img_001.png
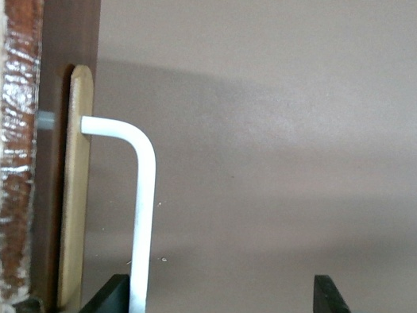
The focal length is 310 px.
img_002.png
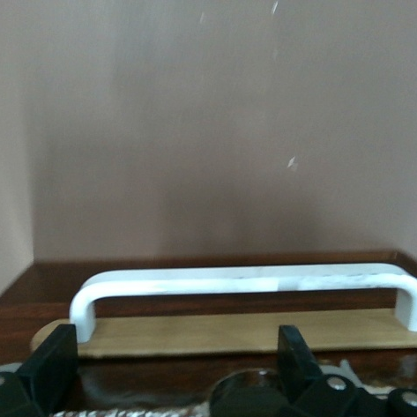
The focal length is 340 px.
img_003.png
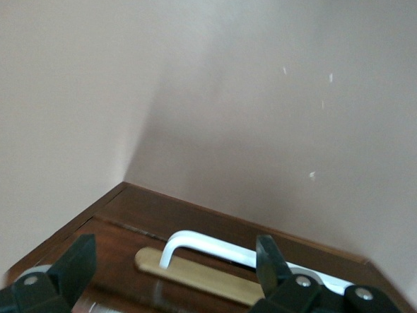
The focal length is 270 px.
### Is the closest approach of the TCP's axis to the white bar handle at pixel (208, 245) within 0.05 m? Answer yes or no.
yes

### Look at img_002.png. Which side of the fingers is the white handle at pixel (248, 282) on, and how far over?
right 0.033 m

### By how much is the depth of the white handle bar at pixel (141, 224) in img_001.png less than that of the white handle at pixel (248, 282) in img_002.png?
0.026 m

